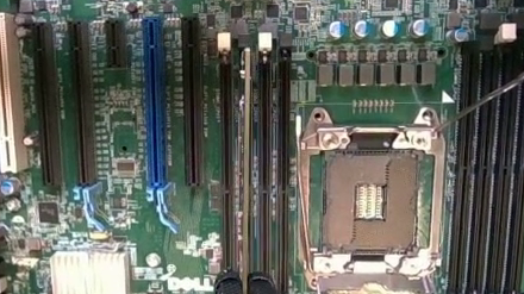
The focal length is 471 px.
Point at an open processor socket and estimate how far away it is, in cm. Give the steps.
Position in the image: (371, 201)
Edge pixels: (372, 128), (372, 282)
Span in the image = 282 - 128 = 154 px
True span: about 8.5 cm
Distance from the camera = focal length * true span / span in the image = 471 * 8.5 / 154 = 26.0 cm
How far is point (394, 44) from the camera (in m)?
0.242
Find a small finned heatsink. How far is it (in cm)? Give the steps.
Position in the image: (89, 286)
Edge pixels: (52, 288), (130, 286)
Span in the image = sqrt((130 - 52)^2 + (288 - 286)^2) = 78 px
True span: about 4.6 cm
Distance from the camera = focal length * true span / span in the image = 471 * 4.6 / 78 = 27.8 cm
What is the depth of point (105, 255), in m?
0.266
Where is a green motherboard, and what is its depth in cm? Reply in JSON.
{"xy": [122, 139], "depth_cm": 26.4}
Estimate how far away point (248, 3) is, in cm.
24.6
